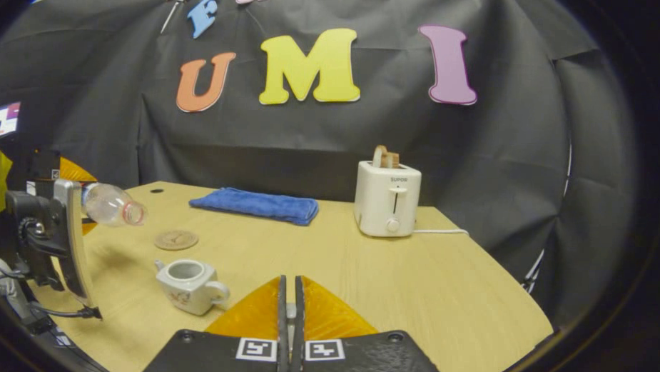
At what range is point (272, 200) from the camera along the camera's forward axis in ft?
2.052

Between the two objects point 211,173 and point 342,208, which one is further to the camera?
point 211,173

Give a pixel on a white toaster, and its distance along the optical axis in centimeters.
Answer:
[386,198], 44.7 centimeters

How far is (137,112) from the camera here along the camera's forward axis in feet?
2.535

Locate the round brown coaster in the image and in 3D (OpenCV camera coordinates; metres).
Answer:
(176, 240), at (-0.292, 0.126, 0.359)

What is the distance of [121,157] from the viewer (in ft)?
2.416

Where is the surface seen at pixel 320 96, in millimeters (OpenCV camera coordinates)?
(-23, -305, 643)

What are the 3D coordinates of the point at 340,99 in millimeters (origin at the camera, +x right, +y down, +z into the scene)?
(38, -285, 628)

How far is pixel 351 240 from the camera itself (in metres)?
0.459

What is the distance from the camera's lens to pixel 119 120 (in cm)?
69.9

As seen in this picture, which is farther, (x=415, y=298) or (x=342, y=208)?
(x=342, y=208)

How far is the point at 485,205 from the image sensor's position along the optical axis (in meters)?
0.607

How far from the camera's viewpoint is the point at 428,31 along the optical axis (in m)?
0.475

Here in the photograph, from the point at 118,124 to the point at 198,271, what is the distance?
42.21 inches

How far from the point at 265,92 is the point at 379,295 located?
722mm

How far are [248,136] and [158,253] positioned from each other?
521 mm

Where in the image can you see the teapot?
[187, 276]

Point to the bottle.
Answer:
(112, 205)

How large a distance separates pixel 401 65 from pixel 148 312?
80.3cm

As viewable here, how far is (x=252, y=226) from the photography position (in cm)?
49.2

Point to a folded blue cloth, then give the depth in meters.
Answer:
(256, 205), 0.577 meters

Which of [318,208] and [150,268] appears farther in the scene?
[318,208]
